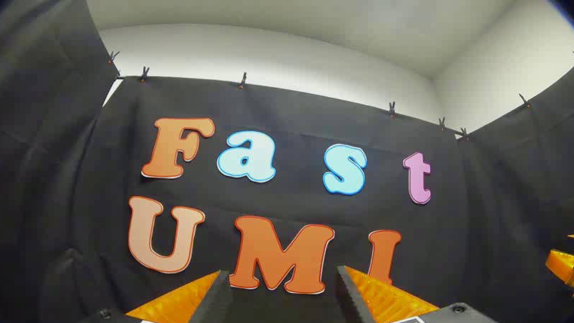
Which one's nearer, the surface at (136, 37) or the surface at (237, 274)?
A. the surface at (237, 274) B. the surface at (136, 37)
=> A. the surface at (237, 274)
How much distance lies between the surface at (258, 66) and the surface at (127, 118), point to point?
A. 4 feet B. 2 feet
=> A. 4 feet
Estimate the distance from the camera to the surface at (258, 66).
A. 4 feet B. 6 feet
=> B. 6 feet
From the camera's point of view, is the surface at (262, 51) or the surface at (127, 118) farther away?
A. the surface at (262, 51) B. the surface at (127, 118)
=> A. the surface at (262, 51)
